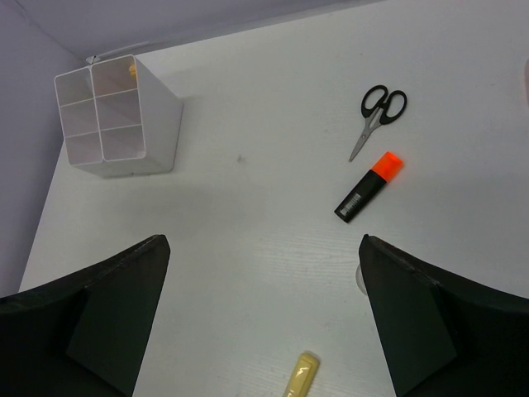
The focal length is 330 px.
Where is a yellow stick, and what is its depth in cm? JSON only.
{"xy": [299, 376], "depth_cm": 38.7}
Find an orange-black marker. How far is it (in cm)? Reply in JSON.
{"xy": [369, 187], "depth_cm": 41.2}
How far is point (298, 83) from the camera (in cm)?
51.7
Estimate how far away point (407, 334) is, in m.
0.10
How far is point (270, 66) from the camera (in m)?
0.55
